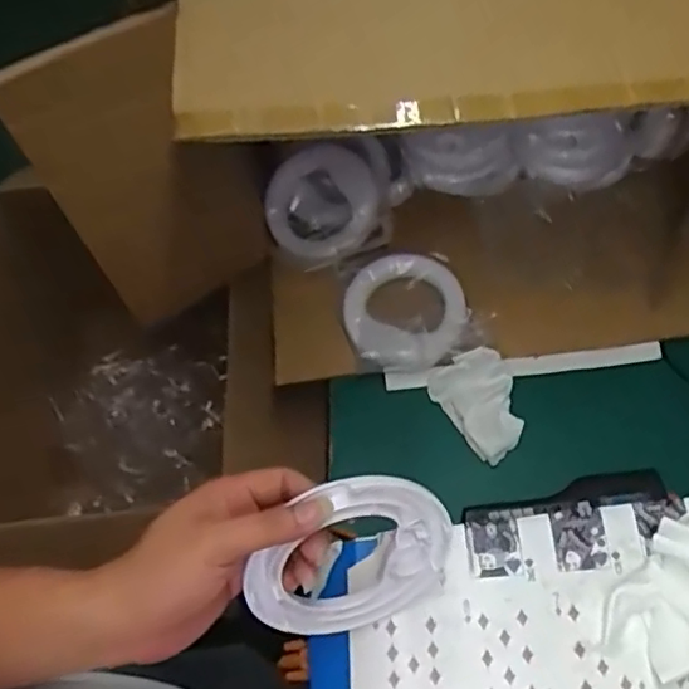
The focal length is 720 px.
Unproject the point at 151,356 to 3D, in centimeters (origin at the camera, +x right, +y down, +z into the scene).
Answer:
(-31.1, 2.1, 124.4)

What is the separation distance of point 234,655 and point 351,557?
0.281m

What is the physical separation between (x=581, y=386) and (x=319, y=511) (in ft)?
1.528

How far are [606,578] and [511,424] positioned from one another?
257mm

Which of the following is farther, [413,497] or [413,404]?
[413,404]

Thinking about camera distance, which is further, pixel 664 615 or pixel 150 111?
pixel 150 111

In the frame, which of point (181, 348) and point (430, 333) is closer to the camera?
point (430, 333)

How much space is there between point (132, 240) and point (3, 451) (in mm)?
599

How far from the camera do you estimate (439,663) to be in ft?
1.627

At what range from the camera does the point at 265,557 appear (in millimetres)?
449

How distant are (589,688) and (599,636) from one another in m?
0.036

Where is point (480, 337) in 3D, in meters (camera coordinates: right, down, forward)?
(0.143, -0.007, 0.746)

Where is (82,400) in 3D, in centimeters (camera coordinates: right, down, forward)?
(-40.1, 8.9, 118.6)

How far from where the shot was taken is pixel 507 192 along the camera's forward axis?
34.23 inches

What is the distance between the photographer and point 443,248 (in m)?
0.847

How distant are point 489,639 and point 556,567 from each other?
2.91 inches

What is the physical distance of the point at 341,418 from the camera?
0.815 metres

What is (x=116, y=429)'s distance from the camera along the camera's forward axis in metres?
1.195

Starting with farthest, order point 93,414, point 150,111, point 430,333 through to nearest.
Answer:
point 93,414, point 430,333, point 150,111

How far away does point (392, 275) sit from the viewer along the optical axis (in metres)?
0.831

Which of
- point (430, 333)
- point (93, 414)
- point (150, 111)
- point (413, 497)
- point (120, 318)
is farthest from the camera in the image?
point (93, 414)

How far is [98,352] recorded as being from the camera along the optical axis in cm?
113.8

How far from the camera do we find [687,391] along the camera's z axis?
77.7cm
